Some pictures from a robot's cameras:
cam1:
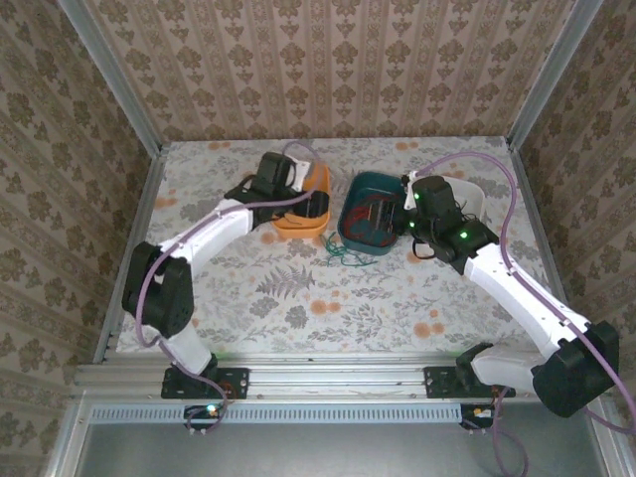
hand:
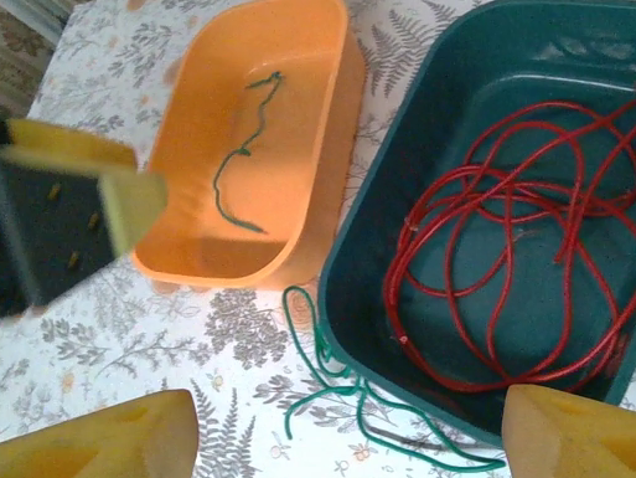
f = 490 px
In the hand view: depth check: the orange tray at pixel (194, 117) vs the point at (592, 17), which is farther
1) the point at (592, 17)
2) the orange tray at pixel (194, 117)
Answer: 2
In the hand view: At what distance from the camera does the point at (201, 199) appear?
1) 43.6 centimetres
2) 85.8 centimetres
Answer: 1
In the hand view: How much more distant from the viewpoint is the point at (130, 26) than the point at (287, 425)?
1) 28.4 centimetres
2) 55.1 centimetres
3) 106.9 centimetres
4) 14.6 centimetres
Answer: 1
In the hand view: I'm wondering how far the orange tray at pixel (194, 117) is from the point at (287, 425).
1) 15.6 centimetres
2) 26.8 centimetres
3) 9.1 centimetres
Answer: 2
